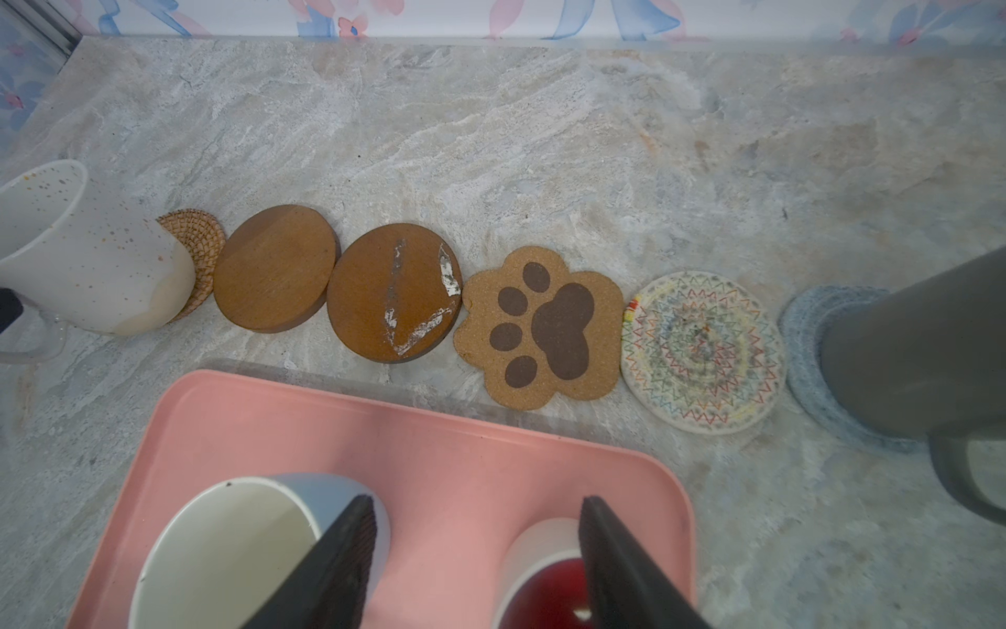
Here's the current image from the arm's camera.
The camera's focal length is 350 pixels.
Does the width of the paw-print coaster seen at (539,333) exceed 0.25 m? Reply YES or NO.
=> NO
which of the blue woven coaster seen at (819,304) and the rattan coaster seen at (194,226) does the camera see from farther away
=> rattan coaster
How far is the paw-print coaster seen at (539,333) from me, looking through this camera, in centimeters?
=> 26.7
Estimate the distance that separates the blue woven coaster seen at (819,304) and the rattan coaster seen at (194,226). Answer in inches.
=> 20.6
